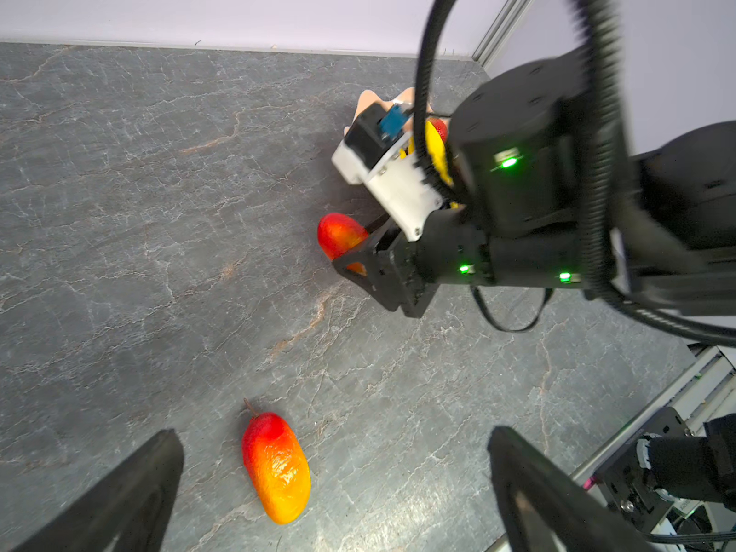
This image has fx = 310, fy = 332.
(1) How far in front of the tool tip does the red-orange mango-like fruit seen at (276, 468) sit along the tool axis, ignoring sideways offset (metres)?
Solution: Roughly 0.097 metres.
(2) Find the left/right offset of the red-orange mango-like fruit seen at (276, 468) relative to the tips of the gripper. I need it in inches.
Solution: Around 1.6 inches left.
